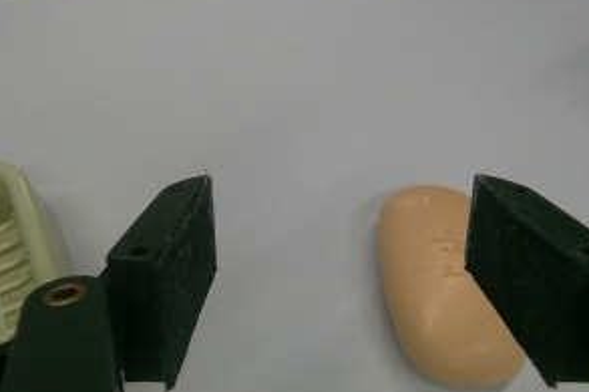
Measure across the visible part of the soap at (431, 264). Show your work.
Physical span ≈ 8.7 cm
Opposite edges: (405, 190), (475, 387)
Span in the image = √((475 − 405)² + (387 − 190)²) = 209 px
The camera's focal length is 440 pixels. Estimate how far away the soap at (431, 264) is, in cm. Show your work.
Depth = focal length × physical span ÷ span in the image = 440 × 8.7 ÷ 209 = 18.3 cm
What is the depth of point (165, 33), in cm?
30.3
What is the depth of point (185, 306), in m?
0.081
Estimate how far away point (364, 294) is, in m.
0.196
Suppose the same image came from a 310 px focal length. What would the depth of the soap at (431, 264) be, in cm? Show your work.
Depth = focal length × physical span ÷ span in the image = 310 × 8.7 ÷ 209 = 12.9 cm
